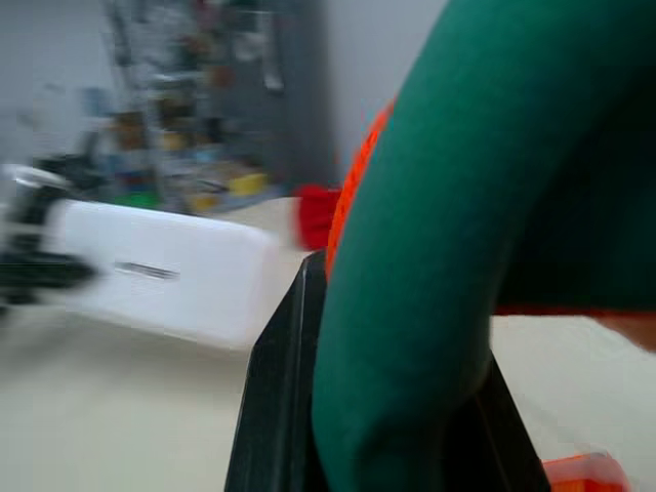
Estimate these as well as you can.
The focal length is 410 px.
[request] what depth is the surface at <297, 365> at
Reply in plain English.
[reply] In camera coordinates, the surface at <297, 365> has a depth of 62 mm.
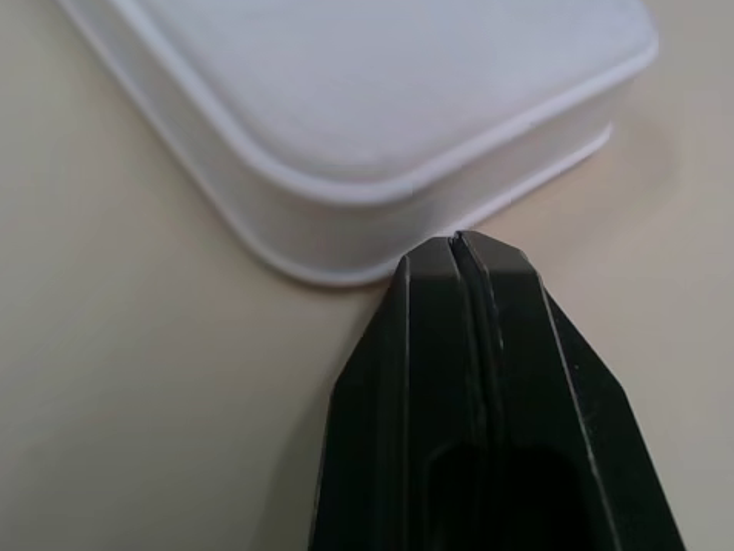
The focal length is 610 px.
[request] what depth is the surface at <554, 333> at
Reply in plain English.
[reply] In camera coordinates, the surface at <554, 333> has a depth of 65 mm.
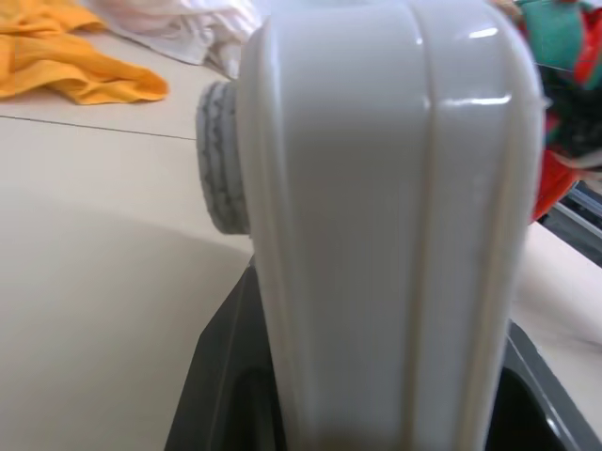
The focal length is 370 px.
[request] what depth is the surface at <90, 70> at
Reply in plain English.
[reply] In camera coordinates, the surface at <90, 70> has a depth of 317 mm.
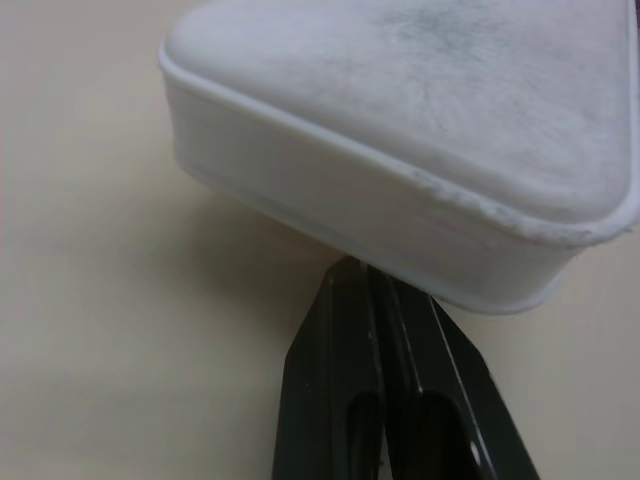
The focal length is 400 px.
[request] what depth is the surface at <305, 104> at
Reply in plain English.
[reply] In camera coordinates, the surface at <305, 104> has a depth of 58 mm.
